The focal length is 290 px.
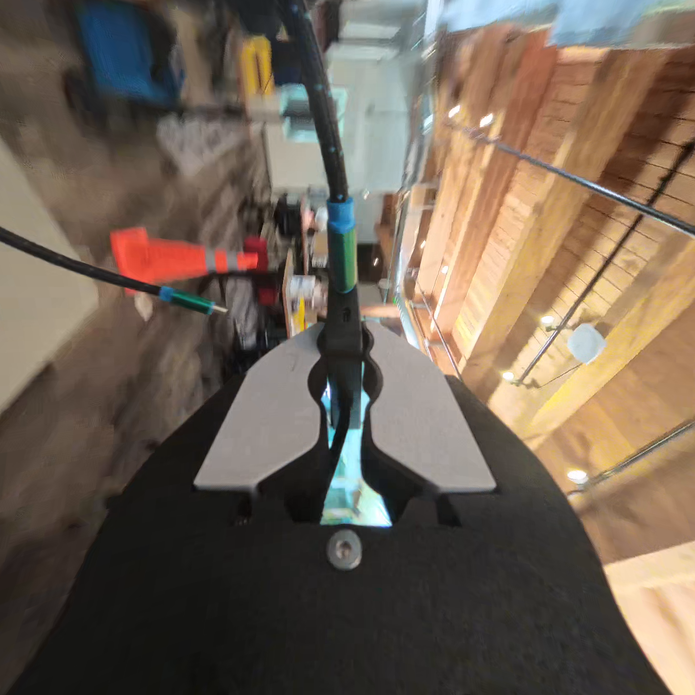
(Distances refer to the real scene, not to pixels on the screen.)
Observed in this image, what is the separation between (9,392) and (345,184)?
554 millimetres

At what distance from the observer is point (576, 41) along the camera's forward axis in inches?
65.81

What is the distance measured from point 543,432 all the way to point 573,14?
125.02 inches

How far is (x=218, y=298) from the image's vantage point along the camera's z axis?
121.92 inches

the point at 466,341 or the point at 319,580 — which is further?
the point at 466,341

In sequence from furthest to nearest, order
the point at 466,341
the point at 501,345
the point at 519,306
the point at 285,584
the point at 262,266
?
the point at 466,341
the point at 262,266
the point at 501,345
the point at 519,306
the point at 285,584

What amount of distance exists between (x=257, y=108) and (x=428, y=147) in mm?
3718

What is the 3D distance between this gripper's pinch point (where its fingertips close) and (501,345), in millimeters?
4255

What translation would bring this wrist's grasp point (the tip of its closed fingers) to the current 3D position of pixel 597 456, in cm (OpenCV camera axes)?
(217.9, 96.1, 239.8)

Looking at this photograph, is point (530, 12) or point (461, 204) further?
point (461, 204)

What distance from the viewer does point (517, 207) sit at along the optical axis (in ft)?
11.555

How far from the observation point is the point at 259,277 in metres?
2.882

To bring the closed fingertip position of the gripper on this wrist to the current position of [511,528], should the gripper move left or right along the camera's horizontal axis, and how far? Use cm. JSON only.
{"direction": "right", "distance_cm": 3.2}

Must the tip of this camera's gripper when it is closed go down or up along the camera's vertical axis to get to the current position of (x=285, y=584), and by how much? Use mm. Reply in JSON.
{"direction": "down", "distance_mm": 46}

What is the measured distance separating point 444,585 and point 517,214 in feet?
14.290

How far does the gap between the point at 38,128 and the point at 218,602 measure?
1.834 m

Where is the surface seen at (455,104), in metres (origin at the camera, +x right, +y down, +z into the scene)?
(1.670, -3.752, 4.508)

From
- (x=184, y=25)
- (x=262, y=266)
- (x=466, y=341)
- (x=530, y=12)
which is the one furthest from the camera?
(x=466, y=341)

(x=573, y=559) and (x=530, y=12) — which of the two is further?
(x=530, y=12)

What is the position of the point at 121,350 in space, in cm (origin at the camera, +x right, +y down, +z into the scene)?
(-123.1, 1.9, 158.6)

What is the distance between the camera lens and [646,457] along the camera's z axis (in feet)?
7.038

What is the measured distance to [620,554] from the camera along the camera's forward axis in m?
2.337

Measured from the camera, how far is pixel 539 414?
275.4cm

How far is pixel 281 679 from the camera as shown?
37mm

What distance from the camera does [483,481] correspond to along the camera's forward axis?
0.209ft

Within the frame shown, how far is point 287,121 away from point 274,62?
725 millimetres

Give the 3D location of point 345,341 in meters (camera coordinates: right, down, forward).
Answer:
(-0.001, -0.002, 0.105)
